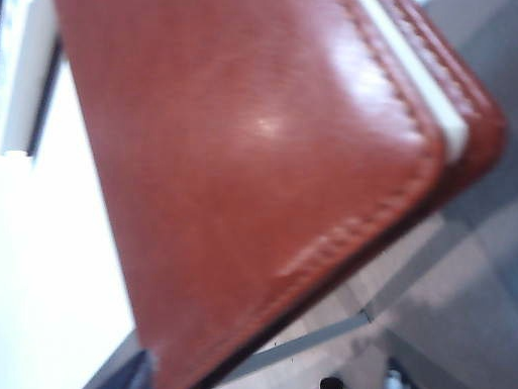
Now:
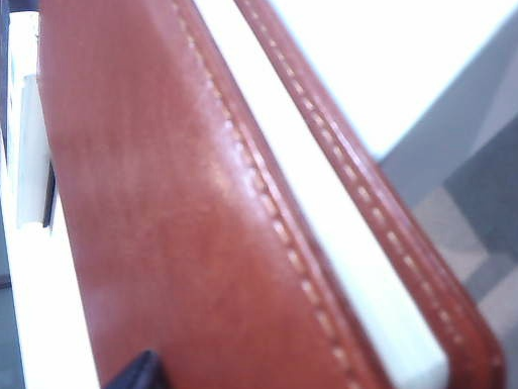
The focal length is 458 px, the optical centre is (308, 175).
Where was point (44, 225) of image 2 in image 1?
[28, 154]
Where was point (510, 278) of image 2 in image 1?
[463, 245]
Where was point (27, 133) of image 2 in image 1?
[26, 54]
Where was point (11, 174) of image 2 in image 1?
out of view
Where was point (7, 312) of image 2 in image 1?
out of view
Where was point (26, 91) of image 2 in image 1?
[31, 8]
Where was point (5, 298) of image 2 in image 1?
out of view
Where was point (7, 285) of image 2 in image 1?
out of view
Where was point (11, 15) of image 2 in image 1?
out of view
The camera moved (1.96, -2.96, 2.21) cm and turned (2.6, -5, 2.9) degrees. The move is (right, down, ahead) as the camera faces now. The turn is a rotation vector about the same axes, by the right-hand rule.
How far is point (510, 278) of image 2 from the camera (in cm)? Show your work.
In image 1: (463, 245)
Lens distortion: small
Without the rotation = (463, 245) rotated by (-2.6, 5, -2.9) degrees = (515, 260)
Disparity in y = 260 - 278 = -18 px
Pixels from centre = 260 - 175 = 85 px
Depth = (focal length × move down - pixels from centre × move ahead) / disparity = (458 × (-2.96) - 85 × 2.21) / (-18) = (-1355.68 - 187.85) / (-18) = -1543.53 / (-18) = 85.8 cm
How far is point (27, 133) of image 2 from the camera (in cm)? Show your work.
In image 1: (26, 54)
Lens distortion: small
Without the rotation = (26, 54) rotated by (-2.6, 5, -2.9) degrees = (76, 94)
Disparity in x = 76 - 27 = 49 px
Pixels from centre = 76 - 308 = -232 px
Depth = (focal length × move right - pixels from centre × move ahead) / disparity = (458 × 1.96 - (-232) × 2.21) / 49 = (897.68 - (-512.72)) / 49 = 1410.4 / 49 = 28.8 cm
